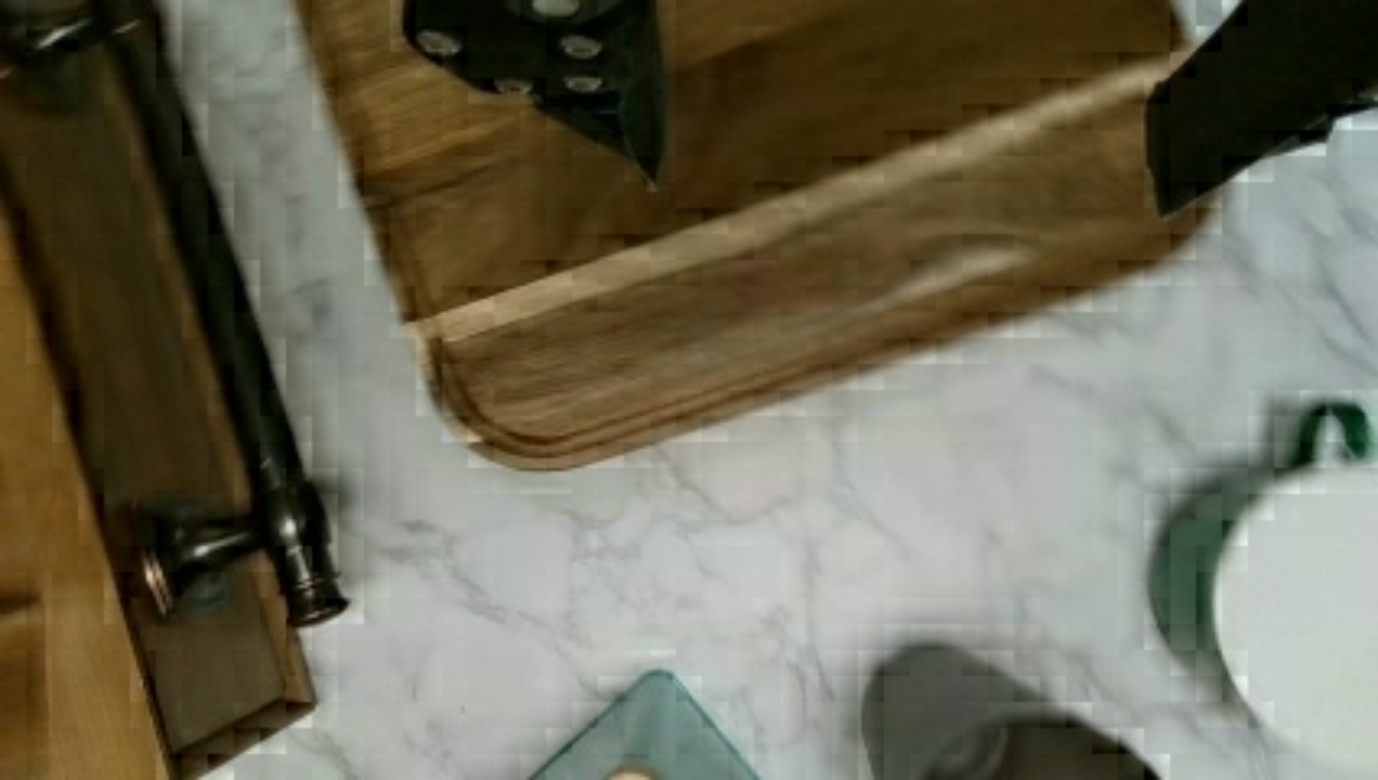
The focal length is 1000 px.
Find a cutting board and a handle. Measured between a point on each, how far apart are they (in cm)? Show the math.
Cutting board: at (901, 193), depth ~ 46.9 cm
Handle: at (1337, 411), depth ~ 46.8 cm
Difference in the image plane ~ 22.6 cm
Depth difference = 46.9 - 46.8 = 0.1 cm
Distance = sqrt(difference in the image plane**2 + depth difference**2) = sqrt(22.6**2 + 0.1**2) = 22.6 cm
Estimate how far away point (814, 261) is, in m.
0.468
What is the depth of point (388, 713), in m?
0.476
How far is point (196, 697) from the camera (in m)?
0.389
